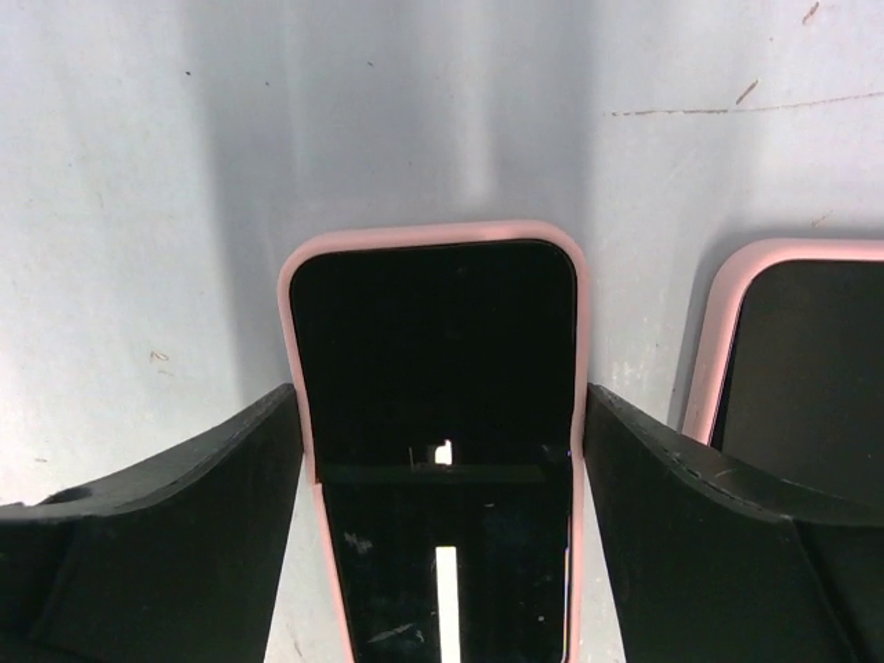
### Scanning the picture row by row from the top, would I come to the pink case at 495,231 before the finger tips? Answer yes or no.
Yes.

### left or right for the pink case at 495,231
Right.

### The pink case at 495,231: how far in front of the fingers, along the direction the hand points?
Approx. 2.0 cm.

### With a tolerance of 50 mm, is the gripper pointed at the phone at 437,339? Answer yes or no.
Yes.

